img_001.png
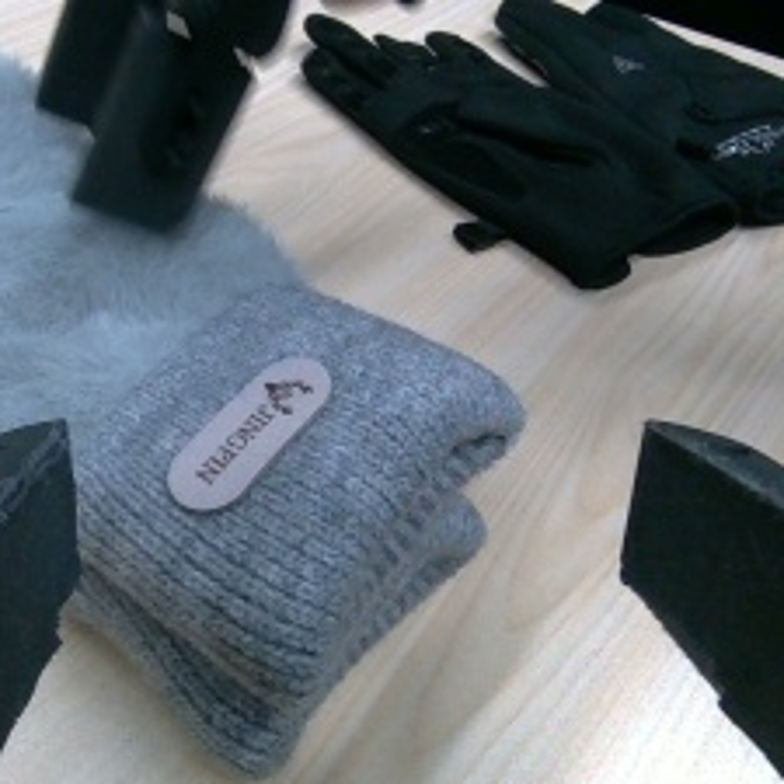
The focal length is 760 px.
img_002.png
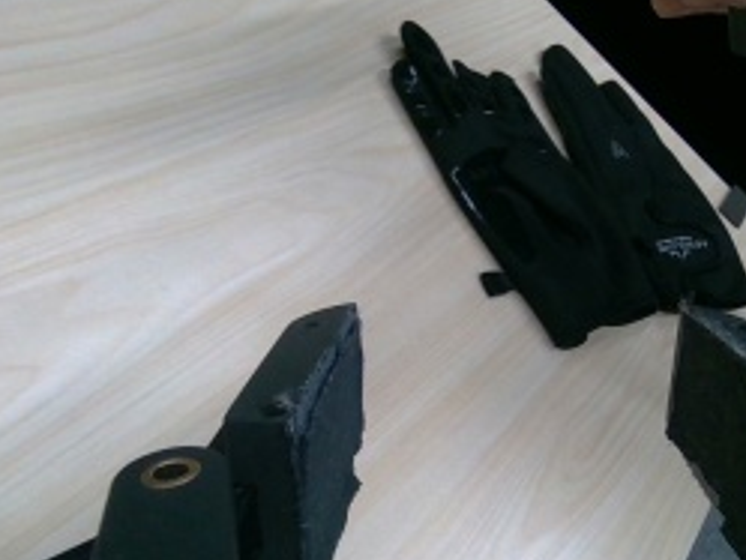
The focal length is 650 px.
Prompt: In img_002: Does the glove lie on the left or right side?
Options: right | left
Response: right

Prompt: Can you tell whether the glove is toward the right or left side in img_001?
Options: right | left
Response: right

